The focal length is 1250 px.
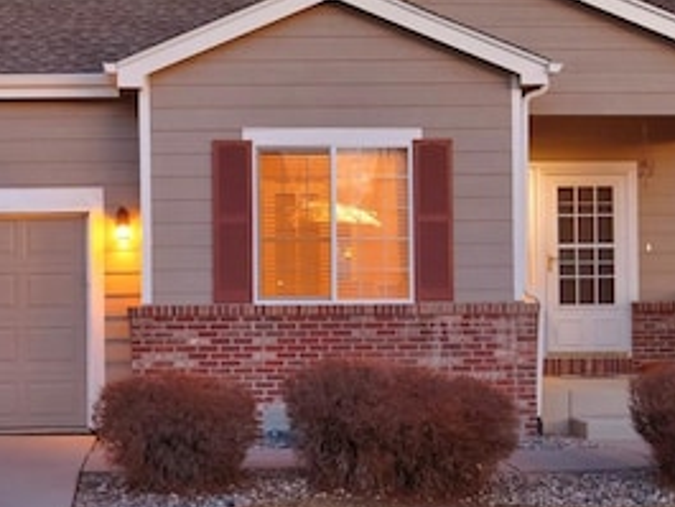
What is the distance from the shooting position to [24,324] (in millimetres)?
12301

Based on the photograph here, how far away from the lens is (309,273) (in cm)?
1209

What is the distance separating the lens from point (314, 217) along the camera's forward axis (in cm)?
1224

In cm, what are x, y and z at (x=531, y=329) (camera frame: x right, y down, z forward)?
(183, 74, 1223)

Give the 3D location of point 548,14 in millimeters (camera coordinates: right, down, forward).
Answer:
(2245, -2563, 14051)

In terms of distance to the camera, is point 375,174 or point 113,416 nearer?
point 113,416

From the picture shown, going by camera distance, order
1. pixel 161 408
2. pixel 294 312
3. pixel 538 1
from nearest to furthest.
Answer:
pixel 161 408 < pixel 294 312 < pixel 538 1

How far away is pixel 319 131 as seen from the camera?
40.1 ft

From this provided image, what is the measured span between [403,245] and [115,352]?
119 inches

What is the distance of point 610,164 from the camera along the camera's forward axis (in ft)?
50.3

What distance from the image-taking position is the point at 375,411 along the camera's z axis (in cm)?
894

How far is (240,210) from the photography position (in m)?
12.0

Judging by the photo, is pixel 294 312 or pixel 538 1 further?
pixel 538 1

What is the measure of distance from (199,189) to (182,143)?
47 centimetres

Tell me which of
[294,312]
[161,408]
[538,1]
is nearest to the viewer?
[161,408]

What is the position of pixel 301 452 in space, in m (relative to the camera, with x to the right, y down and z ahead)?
(-0.27, 1.52, 9.50)

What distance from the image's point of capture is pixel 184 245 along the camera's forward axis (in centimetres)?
1196

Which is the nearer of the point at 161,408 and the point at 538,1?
the point at 161,408

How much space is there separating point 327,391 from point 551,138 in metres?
6.93

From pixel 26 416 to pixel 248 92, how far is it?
3.90 meters

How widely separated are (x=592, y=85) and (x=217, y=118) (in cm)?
432

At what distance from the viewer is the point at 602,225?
1539 cm

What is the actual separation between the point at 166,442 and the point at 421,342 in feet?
12.1
